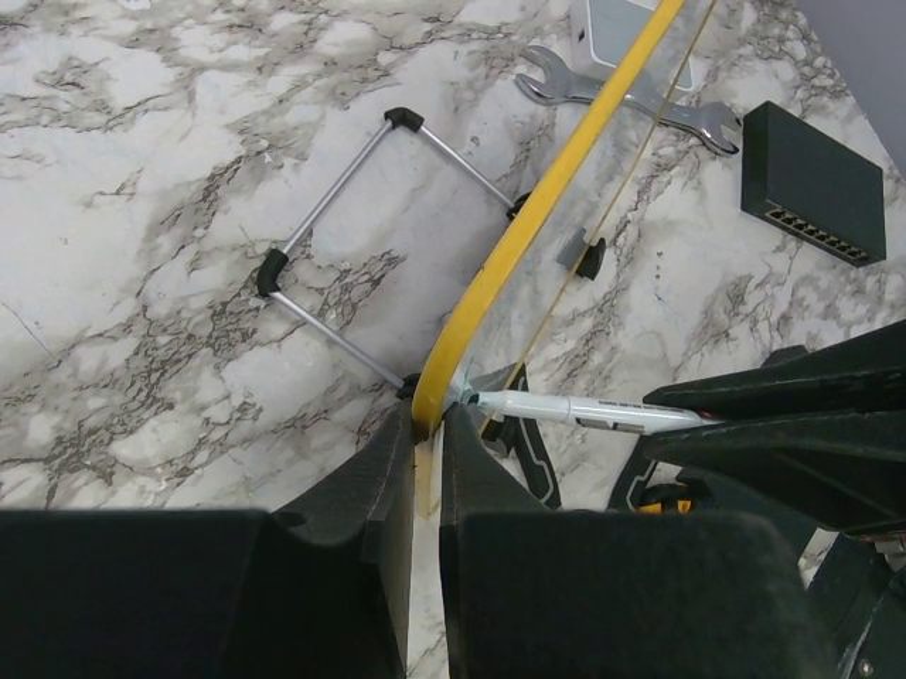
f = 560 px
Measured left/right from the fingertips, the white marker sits 6.4 cm to the right.
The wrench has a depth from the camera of 46.9 cm.
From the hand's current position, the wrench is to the right.
